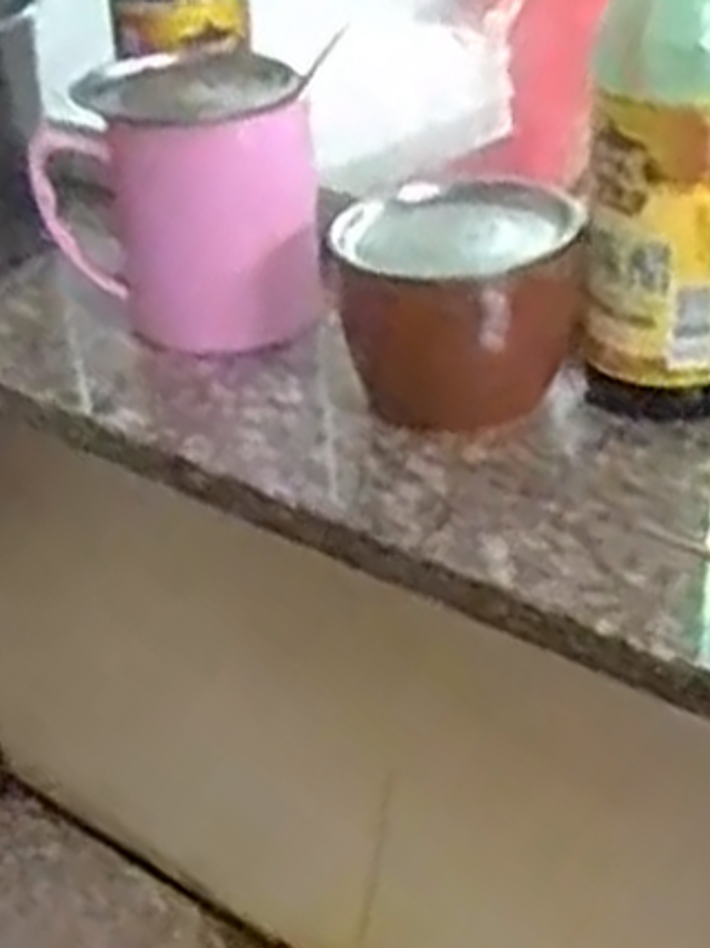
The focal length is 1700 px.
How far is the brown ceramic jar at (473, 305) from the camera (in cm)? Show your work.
Edge pixels: (334, 293), (584, 293)
Physical size ≈ 9.5 cm
Apparent size = 584 − 334 = 250 px
Distance = focal length × physical size ÷ apparent size = 1700 × 9.5 ÷ 250 = 64.6 cm
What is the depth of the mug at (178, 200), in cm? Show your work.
Edge pixels: (189, 51), (189, 354)
Physical size ≈ 12.8 cm
Apparent size = 354 − 51 = 303 px
Distance = focal length × physical size ÷ apparent size = 1700 × 12.8 ÷ 303 = 71.8 cm
